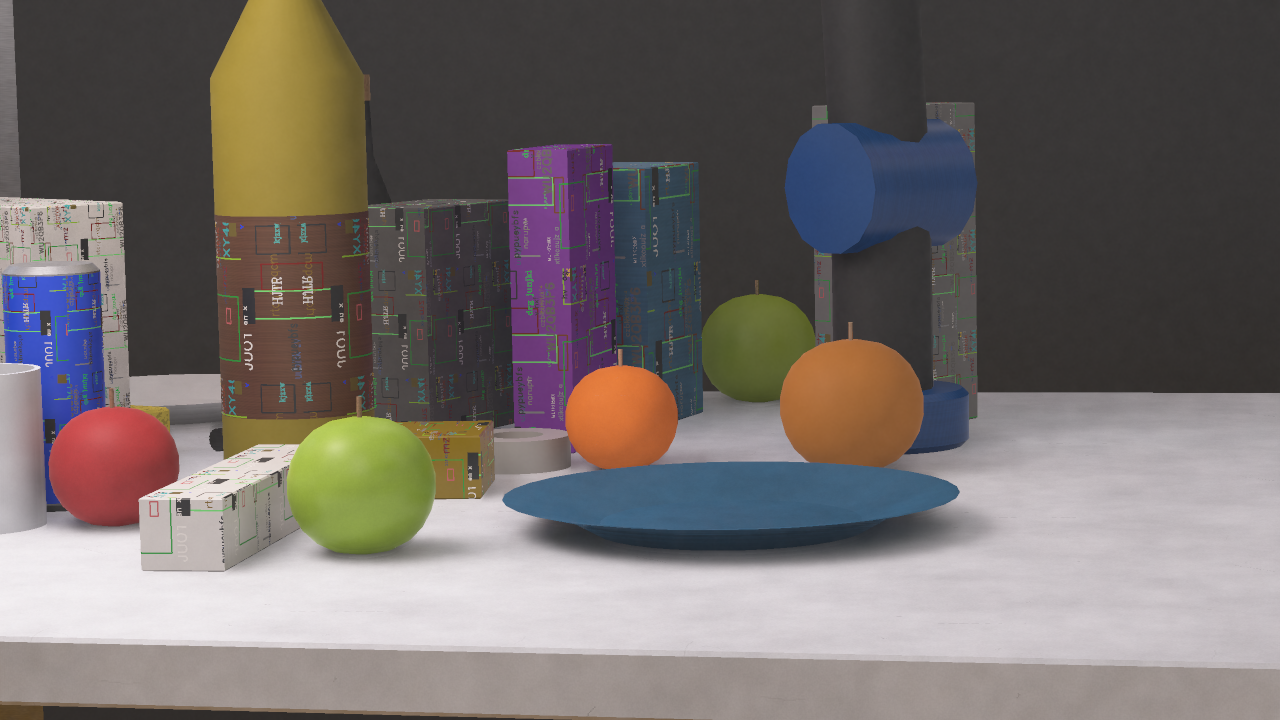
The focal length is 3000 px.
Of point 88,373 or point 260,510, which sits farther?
point 88,373

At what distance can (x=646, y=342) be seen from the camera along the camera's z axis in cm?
192.5

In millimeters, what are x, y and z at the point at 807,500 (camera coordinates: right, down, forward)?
(89, 74, 1587)

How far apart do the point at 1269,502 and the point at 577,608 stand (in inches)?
17.39

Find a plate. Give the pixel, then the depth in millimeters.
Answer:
(731,502), 1591 millimeters

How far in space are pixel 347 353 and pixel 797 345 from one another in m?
0.426

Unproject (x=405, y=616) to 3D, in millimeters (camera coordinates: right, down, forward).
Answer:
(-103, 112, 1312)

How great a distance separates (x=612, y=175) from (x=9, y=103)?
7.744 feet

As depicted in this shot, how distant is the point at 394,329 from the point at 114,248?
219 millimetres

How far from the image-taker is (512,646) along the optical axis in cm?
124.1

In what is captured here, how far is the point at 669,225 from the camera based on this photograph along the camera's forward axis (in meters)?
1.953

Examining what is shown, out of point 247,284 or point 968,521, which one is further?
point 247,284

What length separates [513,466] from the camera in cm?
174.1

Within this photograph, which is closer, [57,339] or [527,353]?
[57,339]

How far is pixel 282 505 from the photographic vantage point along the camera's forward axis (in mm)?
1528

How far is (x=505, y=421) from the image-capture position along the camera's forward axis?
196.7cm

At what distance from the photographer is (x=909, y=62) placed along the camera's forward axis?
179.3 cm

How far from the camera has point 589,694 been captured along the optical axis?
1.233 metres
